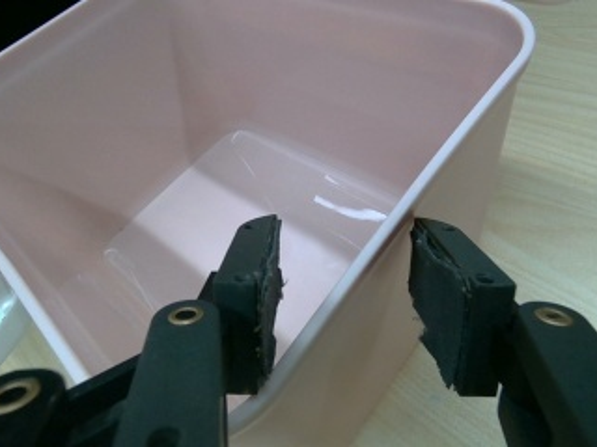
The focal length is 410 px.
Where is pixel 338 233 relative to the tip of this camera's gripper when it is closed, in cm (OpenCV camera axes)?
(1.2, 0.0, 13.2)

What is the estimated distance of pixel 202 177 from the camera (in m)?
0.30

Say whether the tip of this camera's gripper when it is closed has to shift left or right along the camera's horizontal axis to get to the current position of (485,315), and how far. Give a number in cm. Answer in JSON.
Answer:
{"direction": "right", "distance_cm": 2.0}

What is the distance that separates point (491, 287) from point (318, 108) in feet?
0.63

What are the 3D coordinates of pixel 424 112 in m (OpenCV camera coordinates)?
(0.058, -0.051, 0.185)

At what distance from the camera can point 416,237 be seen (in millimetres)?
90

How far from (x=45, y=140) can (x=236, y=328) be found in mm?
209

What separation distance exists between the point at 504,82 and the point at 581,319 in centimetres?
5.6

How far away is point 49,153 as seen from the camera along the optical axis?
230mm

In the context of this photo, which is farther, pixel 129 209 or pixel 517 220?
pixel 129 209

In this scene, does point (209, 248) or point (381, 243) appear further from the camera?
point (209, 248)

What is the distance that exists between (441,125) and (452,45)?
0.133 ft

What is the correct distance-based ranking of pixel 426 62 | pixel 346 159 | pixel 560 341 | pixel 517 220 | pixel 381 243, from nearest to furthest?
pixel 560 341 < pixel 381 243 < pixel 426 62 < pixel 517 220 < pixel 346 159

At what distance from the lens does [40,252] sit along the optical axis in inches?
9.52

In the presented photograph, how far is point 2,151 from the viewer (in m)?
0.21

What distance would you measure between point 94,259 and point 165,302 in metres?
0.07

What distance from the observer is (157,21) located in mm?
241

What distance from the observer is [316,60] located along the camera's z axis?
0.21 meters

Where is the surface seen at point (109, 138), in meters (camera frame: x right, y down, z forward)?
(-0.117, -0.052, 0.253)

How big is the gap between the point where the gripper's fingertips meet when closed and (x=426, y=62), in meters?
0.10

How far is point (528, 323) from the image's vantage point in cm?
6.4

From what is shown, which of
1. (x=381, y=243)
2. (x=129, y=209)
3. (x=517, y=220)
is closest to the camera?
(x=381, y=243)

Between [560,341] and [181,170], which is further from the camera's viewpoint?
[181,170]

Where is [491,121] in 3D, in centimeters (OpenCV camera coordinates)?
(5.1, -2.7, 10.4)

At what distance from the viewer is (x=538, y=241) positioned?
0.692 ft

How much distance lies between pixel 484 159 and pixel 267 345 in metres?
0.09

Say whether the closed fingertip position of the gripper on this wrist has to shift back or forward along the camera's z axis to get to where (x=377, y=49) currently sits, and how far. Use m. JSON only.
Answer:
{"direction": "forward", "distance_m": 0.065}
